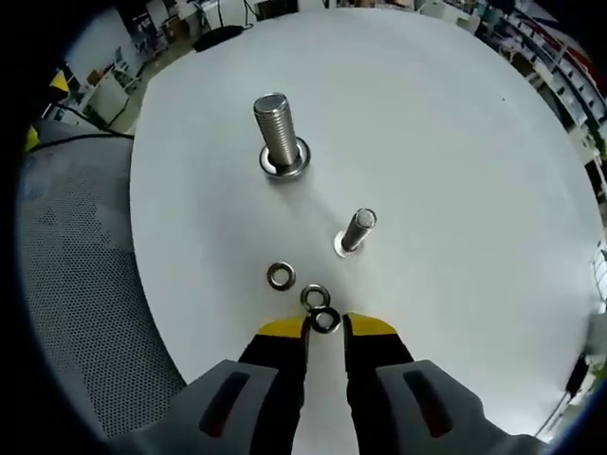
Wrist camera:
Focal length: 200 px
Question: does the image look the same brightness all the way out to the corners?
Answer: no, the corners go dark, like the edge of a wide-angle lens.

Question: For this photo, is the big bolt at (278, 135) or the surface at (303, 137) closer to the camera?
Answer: the big bolt at (278, 135)

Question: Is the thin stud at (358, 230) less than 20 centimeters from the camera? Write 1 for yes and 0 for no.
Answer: 1

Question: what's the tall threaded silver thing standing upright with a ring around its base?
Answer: it's a metal bolt standing on its head.

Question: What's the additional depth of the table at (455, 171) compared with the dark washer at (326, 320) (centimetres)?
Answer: 2.7 centimeters

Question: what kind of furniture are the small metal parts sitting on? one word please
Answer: table

